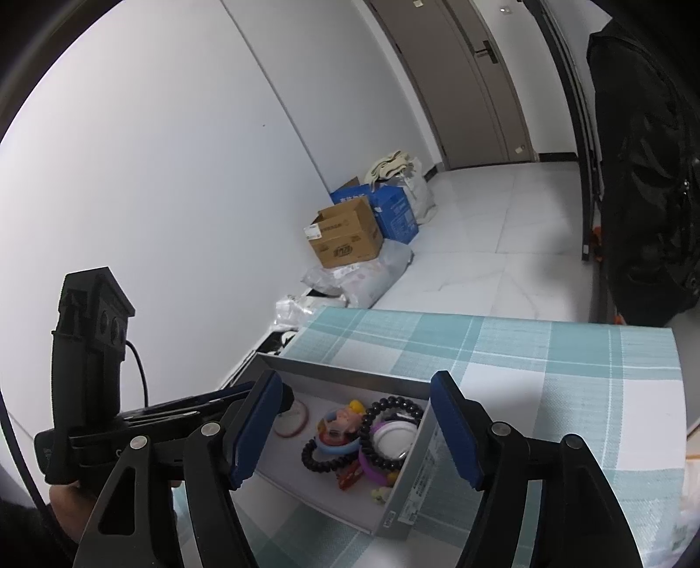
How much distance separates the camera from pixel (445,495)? 13.9 cm
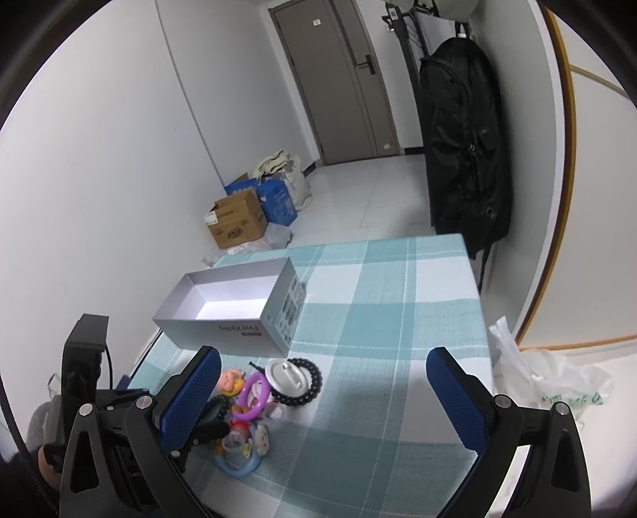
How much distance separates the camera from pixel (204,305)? 35.5 cm
